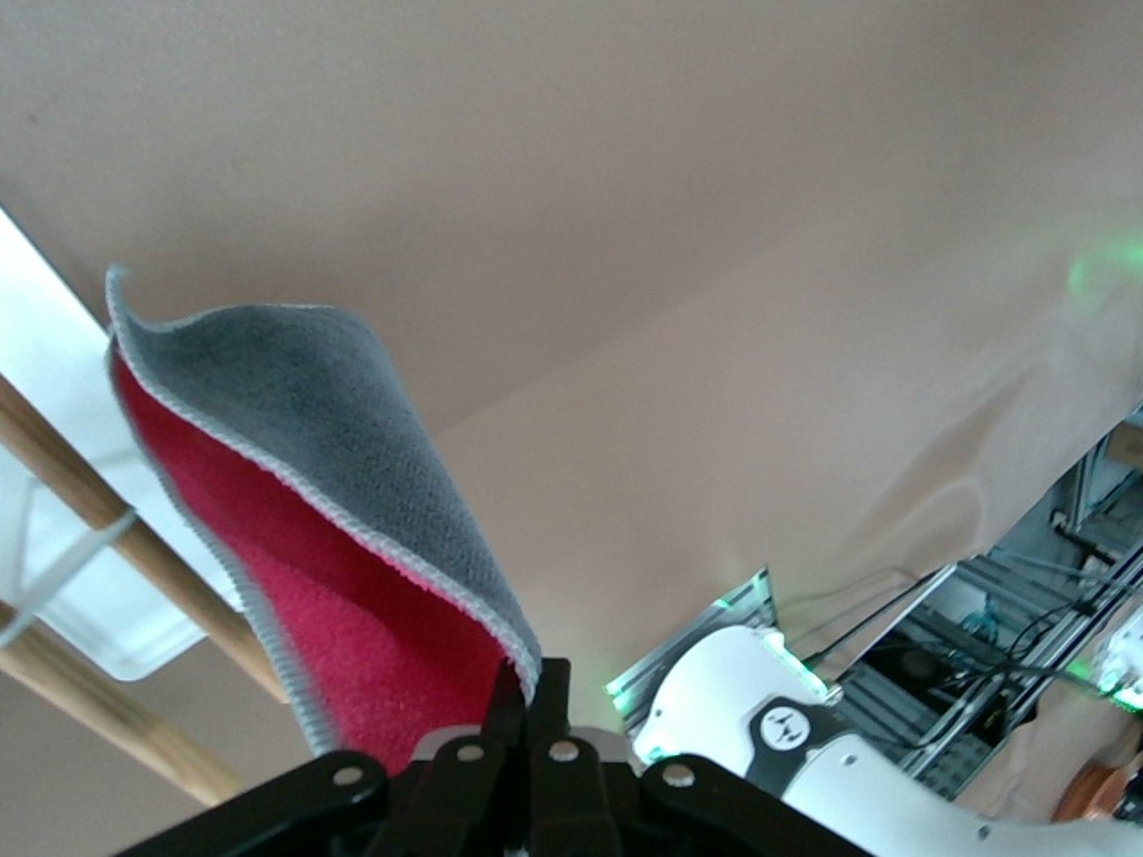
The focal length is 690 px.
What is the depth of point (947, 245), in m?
0.65
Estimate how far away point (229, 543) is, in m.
0.18
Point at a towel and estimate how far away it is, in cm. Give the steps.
Location: (275, 424)
Edge pixels: (209, 545), (423, 429)
Size in pixels = √((423 − 209)² + (545 − 429)²) = 243 px
Real size ≈ 6.5 cm
Depth = focal length × real size ÷ size in pixels = 690 × 6.5 ÷ 243 = 18.5 cm
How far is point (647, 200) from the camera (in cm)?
45.6
